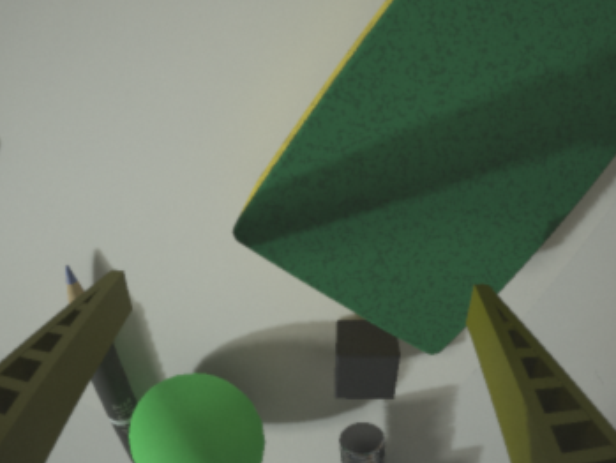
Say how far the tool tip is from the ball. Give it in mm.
Approximately 80mm.
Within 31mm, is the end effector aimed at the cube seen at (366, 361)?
No.
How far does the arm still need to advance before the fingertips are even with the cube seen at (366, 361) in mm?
Approximately 32mm.
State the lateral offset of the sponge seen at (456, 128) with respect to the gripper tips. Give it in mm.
40mm right.
